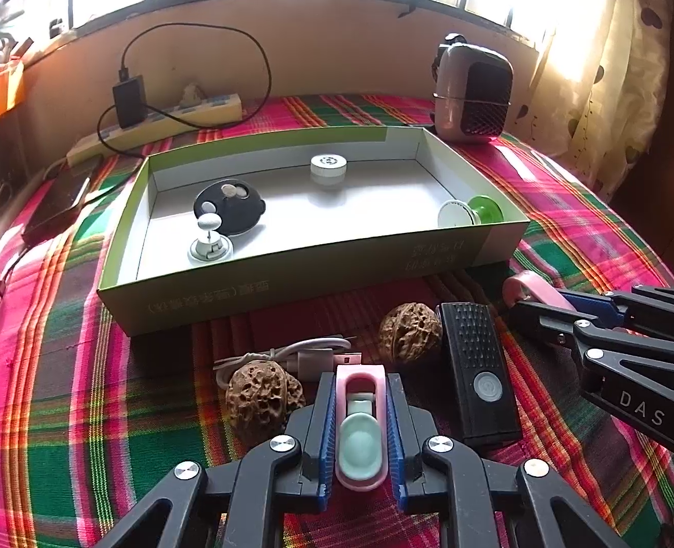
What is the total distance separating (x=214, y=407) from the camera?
11.5 cm

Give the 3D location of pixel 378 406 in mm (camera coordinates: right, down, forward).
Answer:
(14, 45, 100)

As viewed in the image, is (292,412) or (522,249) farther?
(522,249)

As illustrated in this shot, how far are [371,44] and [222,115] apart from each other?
0.298 m

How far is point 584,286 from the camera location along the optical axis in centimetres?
18.2

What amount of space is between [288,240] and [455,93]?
0.888ft

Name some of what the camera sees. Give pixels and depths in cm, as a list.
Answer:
- black remote (476, 365): 11.1 cm
- heater (473, 92): 29.4 cm
- mint insert (360, 441): 9.1 cm
- white puck (328, 165): 22.2 cm
- open green-and-white box (308, 274): 14.4 cm
- lid (522, 283): 15.0 cm

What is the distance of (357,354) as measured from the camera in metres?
0.125

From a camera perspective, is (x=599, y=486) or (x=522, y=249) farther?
(x=522, y=249)

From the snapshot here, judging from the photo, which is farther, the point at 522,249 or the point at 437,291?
the point at 522,249

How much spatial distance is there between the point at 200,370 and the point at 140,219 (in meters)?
0.119

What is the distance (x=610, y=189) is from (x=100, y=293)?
0.987m

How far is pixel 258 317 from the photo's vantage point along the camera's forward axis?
0.149 m

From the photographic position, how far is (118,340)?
0.133 m

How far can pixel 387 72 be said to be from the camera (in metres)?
0.489

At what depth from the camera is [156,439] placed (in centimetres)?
10.2

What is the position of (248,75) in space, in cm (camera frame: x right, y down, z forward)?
(-14.8, -32.4, 42.3)

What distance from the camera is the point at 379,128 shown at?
0.252 m
